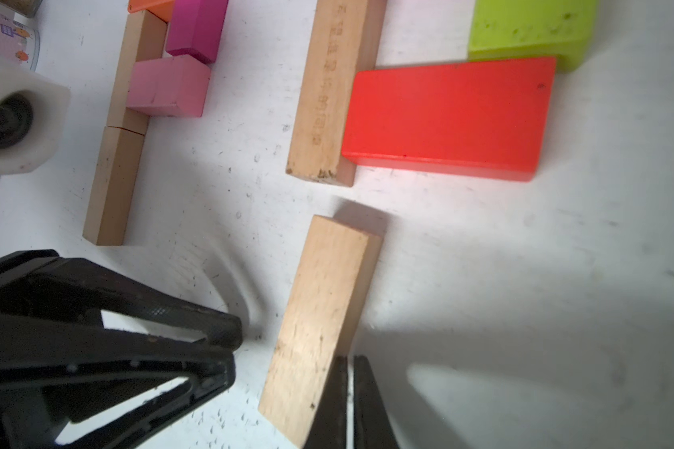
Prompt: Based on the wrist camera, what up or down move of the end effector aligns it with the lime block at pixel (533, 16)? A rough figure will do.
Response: up by 10 centimetres

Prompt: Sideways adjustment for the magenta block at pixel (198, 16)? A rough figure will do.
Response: left by 8 centimetres

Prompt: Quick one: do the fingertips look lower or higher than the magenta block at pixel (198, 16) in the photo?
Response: lower

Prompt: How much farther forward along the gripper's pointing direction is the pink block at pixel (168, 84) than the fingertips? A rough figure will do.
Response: 11 centimetres

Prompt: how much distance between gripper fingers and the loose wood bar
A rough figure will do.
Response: 2 centimetres

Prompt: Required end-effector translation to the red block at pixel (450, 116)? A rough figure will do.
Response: right by 3 centimetres / up by 8 centimetres / forward by 2 centimetres

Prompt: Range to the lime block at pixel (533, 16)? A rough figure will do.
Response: 7 centimetres

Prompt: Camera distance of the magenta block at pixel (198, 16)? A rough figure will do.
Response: 15 centimetres

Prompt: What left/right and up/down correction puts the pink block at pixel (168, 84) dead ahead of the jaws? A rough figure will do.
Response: left by 11 centimetres / up by 8 centimetres

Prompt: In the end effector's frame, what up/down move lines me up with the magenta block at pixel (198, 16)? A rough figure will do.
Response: up by 11 centimetres

